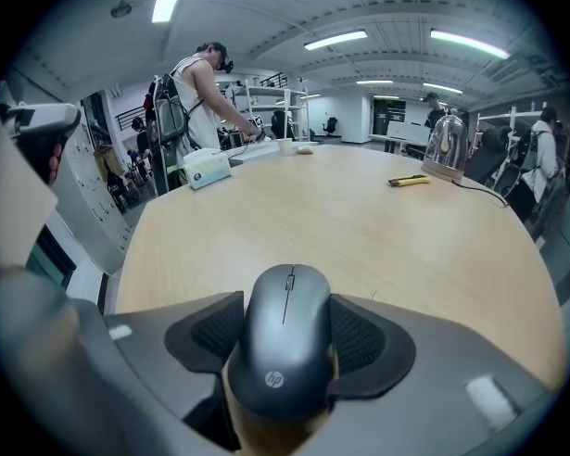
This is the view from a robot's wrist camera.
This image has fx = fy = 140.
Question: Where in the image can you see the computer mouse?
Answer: (285,338)

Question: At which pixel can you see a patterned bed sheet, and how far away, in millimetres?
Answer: I can't see the patterned bed sheet here.

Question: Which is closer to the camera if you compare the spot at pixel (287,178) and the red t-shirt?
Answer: I can't tell, because I don't see any red t-shirt.

